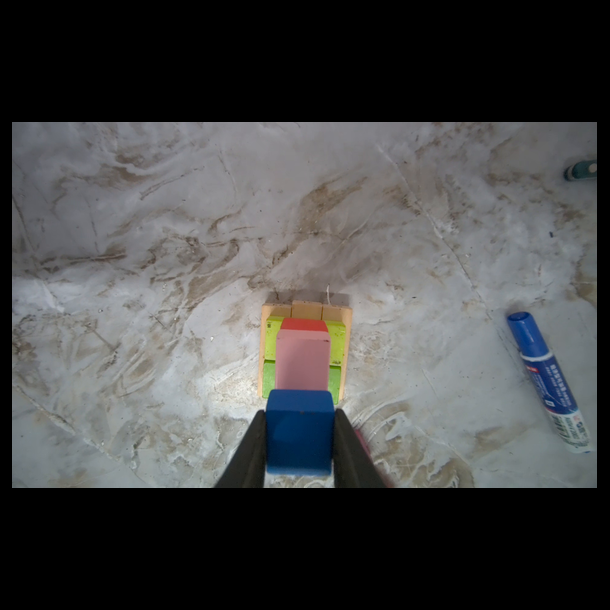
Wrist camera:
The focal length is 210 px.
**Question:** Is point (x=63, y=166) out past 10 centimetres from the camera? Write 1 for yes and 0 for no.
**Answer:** 1

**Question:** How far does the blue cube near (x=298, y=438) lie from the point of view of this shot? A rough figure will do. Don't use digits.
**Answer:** nine centimetres

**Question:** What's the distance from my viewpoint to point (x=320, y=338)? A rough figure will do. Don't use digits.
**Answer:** eleven centimetres

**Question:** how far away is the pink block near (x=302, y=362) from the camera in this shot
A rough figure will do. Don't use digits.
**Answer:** eleven centimetres

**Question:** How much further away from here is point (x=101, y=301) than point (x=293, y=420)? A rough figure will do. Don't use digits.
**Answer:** ten centimetres

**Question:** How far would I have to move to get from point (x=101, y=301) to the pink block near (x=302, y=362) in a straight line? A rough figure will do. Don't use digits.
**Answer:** twenty centimetres

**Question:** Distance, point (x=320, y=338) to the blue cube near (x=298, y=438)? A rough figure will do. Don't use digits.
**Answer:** four centimetres

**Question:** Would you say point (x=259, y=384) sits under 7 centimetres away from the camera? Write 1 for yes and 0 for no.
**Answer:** 0

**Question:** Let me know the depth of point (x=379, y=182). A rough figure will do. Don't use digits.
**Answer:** seventeen centimetres

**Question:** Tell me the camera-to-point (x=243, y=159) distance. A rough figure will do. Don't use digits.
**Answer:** seventeen centimetres

